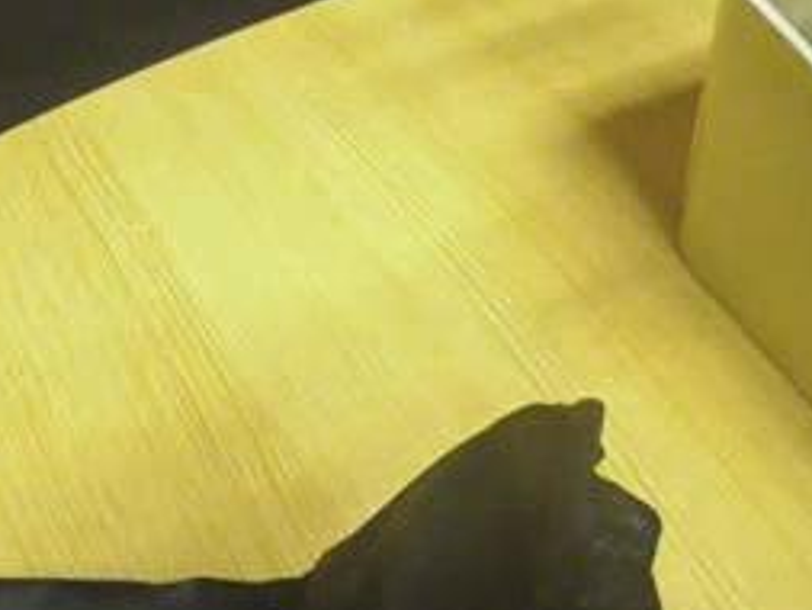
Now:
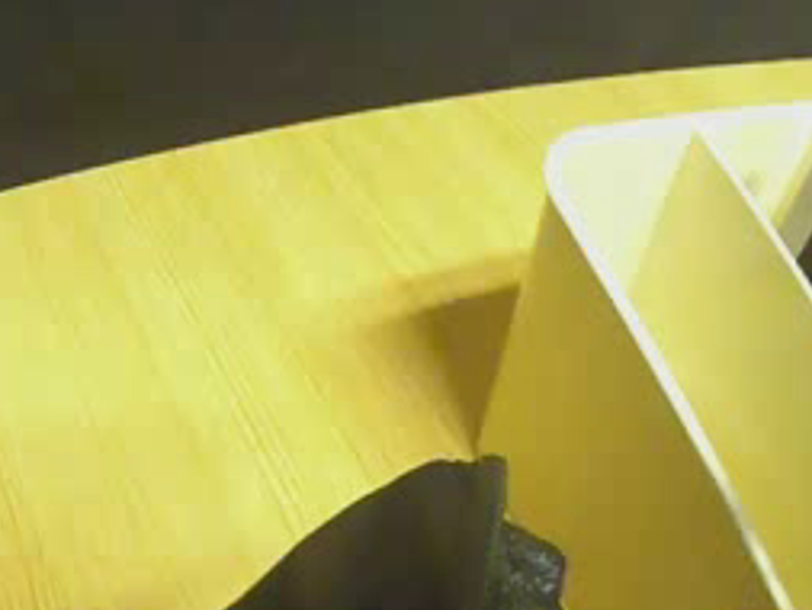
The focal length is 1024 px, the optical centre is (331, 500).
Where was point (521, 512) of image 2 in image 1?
[738, 316]
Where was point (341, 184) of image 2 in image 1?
[479, 22]
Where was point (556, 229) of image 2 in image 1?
[739, 8]
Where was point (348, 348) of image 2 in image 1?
[528, 166]
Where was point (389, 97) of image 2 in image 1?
out of view
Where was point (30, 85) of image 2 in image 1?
out of view
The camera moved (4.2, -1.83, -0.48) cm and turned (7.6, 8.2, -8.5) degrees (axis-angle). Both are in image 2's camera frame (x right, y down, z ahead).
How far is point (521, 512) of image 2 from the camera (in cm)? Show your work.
Same point in image 1: (738, 316)
Lens distortion: too large to triangulate
Depth ≈ 48.1 cm
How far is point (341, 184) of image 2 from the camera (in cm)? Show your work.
Same point in image 1: (479, 22)
Lens distortion: too large to triangulate
Depth ≈ 59.5 cm
